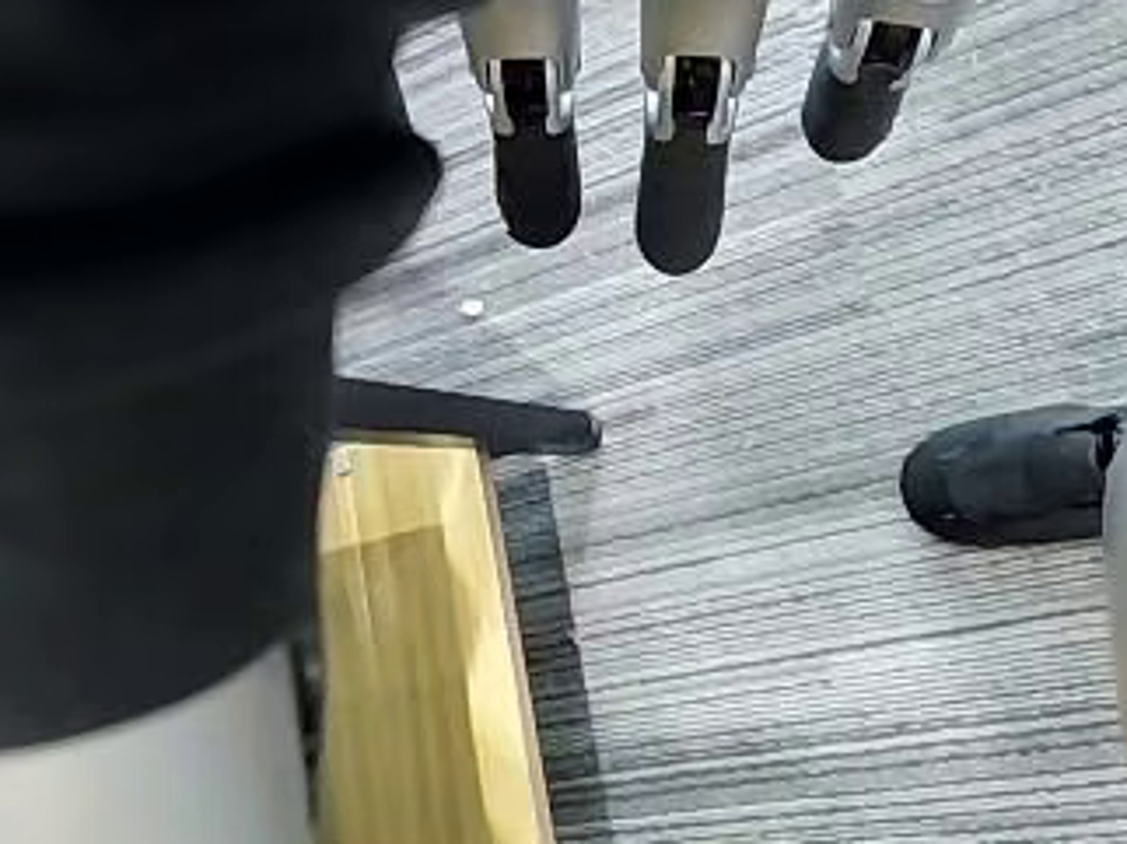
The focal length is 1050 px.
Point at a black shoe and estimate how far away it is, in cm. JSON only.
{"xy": [1016, 478], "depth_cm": 50.7}
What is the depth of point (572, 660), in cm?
63.0
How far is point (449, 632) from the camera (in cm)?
54.6
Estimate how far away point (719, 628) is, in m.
0.590
